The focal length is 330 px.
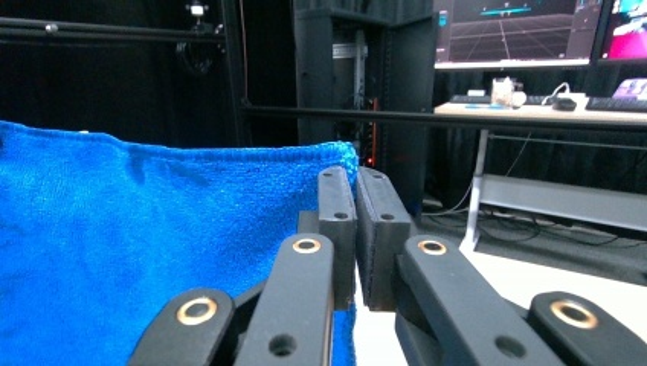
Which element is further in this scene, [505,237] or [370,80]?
[370,80]

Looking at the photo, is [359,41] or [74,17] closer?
[74,17]

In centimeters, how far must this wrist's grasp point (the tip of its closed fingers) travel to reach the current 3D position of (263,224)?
6.1

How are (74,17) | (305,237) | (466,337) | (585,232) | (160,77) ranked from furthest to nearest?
1. (585,232)
2. (160,77)
3. (74,17)
4. (305,237)
5. (466,337)

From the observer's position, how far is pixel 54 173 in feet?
0.676

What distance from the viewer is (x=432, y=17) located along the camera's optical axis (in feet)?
4.586

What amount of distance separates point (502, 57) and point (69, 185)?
5.171ft

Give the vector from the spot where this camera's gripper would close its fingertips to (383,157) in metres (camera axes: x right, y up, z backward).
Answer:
(0.384, 0.168, -2.036)

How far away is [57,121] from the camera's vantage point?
105.2 centimetres

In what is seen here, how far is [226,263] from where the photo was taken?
0.169 meters

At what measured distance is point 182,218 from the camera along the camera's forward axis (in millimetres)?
176

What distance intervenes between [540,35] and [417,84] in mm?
514

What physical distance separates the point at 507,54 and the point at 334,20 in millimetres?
786

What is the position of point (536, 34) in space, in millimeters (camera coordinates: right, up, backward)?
(851, 592, -1311)

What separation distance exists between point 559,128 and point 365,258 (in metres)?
1.062

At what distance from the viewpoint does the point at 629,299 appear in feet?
1.321

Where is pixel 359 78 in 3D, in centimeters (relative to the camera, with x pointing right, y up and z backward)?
(22.6, 64.8, -205.9)

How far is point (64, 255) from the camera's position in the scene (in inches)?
7.94

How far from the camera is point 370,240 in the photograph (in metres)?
0.079

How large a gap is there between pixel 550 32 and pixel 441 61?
40.9 centimetres

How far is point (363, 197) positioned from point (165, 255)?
0.140 m

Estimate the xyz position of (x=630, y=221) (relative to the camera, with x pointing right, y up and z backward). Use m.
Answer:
(1.244, -0.158, -1.330)

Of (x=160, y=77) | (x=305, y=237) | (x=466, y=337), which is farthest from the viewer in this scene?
(x=160, y=77)

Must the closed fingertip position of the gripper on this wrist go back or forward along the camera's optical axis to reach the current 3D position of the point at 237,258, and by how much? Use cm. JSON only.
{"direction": "forward", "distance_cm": 5.4}

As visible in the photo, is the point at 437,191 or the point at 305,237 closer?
the point at 305,237

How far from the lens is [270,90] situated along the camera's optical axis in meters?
1.548

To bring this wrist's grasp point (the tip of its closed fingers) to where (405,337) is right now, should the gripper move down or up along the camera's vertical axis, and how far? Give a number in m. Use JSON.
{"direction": "down", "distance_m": 0.027}
